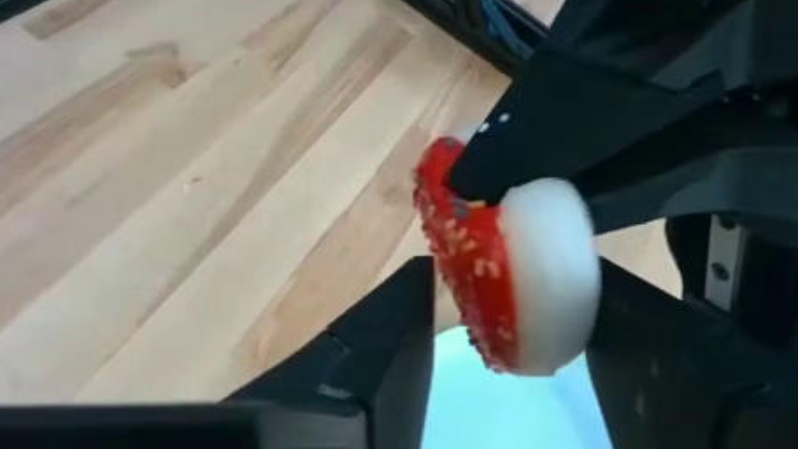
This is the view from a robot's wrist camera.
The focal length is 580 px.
> How much lateral travel brings the tool tip in line with the small red-iced donut seen at (502, 272) in millimeters? A rough figure will do. Tell me briefly.
Should be 5 millimeters to the left.
> wrist camera: gripper needs up or down to point at the small red-iced donut seen at (502, 272)? Answer in a sentence.
Go up to aim at the small red-iced donut seen at (502, 272).
